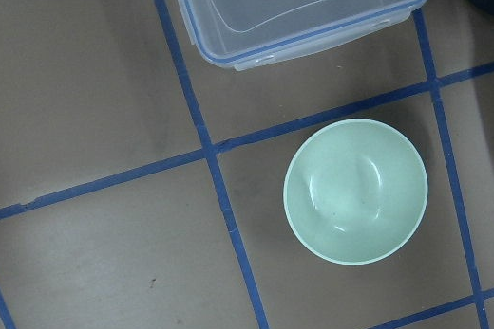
* **the green bowl breadth:** 5.3 inches.
